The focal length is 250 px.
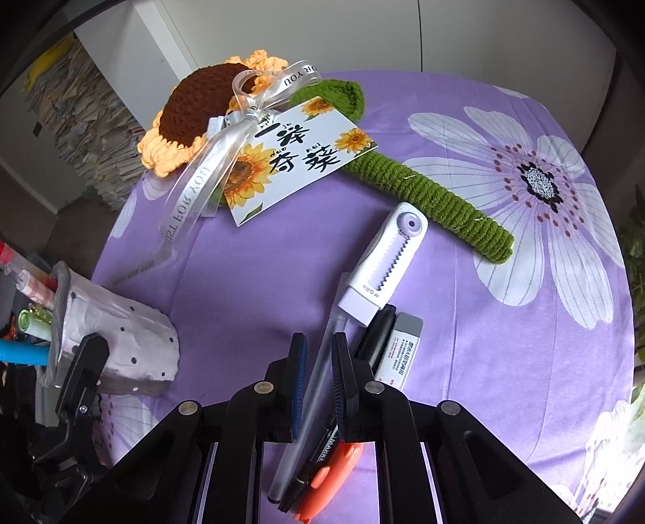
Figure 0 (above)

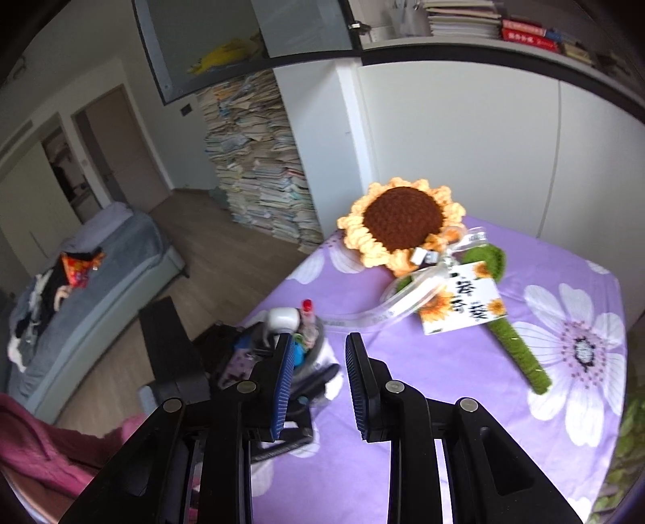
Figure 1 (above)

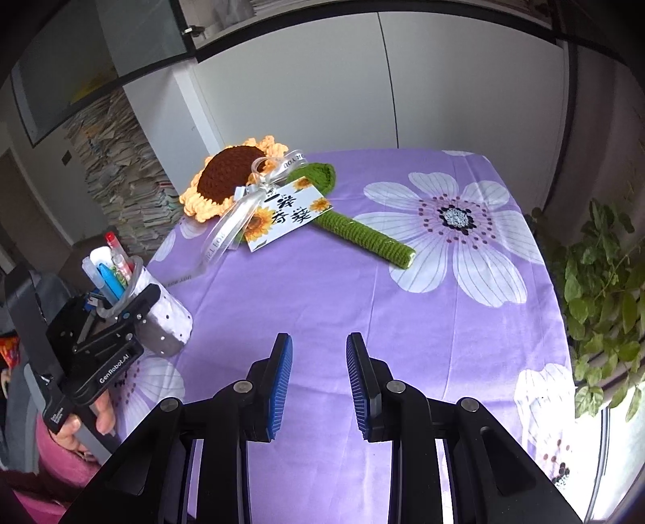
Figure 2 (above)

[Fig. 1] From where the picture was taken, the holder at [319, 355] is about 19.4 centimetres away.
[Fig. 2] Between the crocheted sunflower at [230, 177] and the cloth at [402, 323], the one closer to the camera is the cloth.
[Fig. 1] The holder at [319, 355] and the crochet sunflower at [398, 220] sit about 23.1 centimetres from each other.
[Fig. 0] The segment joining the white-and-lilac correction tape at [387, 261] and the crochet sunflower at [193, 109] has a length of 23.3 centimetres.
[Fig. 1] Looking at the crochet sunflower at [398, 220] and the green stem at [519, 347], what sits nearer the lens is the green stem.
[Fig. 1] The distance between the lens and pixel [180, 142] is 208.9 centimetres.
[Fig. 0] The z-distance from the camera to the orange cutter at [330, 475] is 9.4 centimetres.
